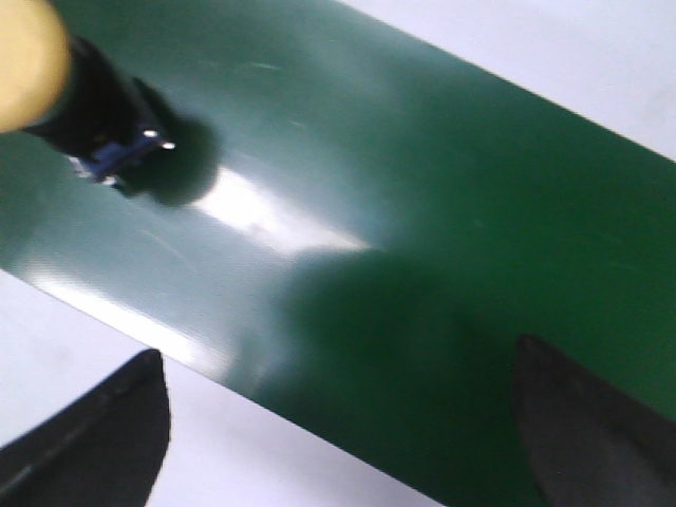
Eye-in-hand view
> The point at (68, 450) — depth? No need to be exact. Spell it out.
eight centimetres
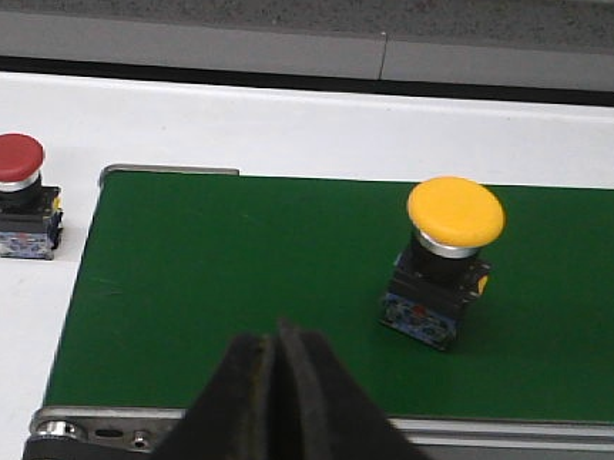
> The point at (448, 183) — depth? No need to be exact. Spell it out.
thirty centimetres
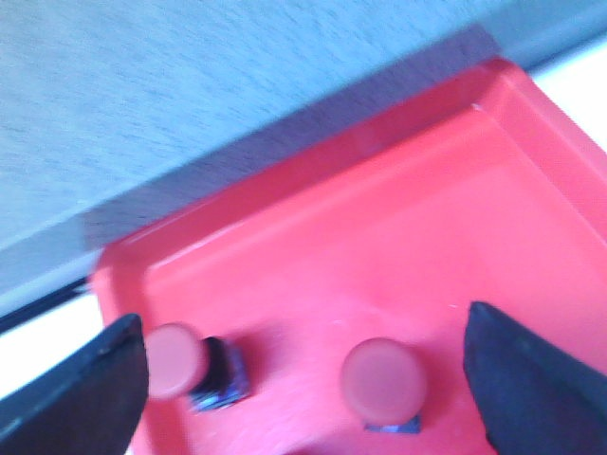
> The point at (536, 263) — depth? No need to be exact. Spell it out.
twenty-nine centimetres
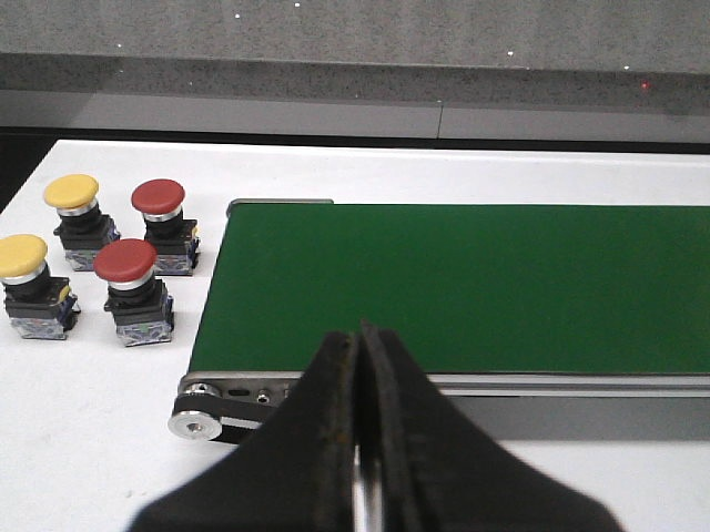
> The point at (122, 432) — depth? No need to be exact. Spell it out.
thirty-four centimetres
